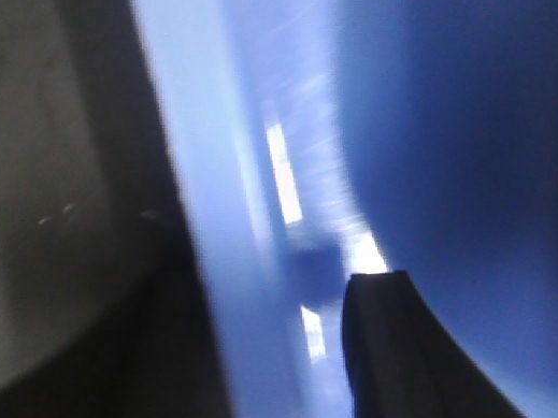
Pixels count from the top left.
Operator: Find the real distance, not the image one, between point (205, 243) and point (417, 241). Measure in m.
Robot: 0.060 m
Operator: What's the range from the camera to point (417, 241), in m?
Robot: 0.139 m
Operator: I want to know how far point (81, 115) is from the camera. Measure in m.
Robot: 0.121 m
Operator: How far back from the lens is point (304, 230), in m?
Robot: 0.136 m
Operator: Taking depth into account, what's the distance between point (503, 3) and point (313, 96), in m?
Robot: 0.051 m
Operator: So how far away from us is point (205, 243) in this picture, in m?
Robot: 0.108 m
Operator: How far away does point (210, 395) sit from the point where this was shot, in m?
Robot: 0.115 m
